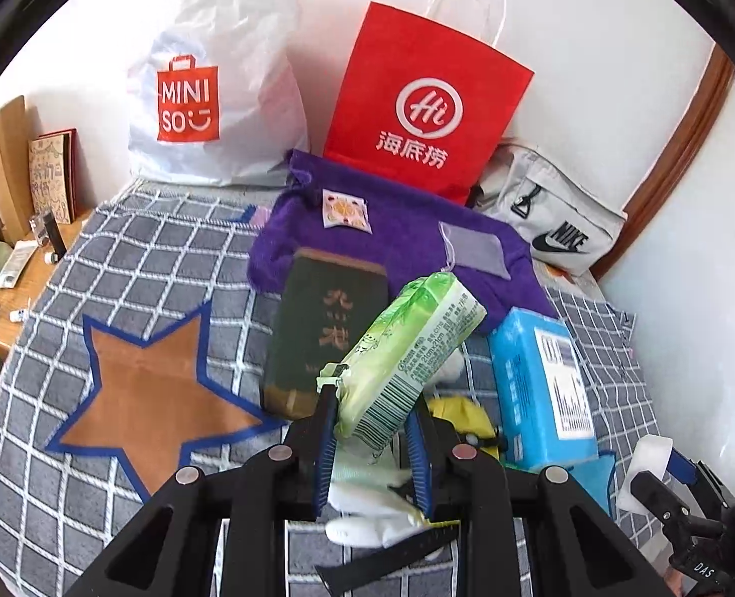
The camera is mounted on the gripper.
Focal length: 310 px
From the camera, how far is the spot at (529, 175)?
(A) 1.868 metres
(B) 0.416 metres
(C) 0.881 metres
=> (B)
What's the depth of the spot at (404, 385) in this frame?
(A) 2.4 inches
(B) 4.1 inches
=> (B)
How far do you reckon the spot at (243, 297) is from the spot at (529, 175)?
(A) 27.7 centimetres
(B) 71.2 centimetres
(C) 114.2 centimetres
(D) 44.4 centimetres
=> (D)
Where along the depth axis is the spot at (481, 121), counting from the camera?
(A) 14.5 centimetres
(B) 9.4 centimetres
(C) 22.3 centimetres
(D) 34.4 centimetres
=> (D)
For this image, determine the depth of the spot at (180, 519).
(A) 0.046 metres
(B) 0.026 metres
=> (A)
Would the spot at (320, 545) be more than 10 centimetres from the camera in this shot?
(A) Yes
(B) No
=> (A)
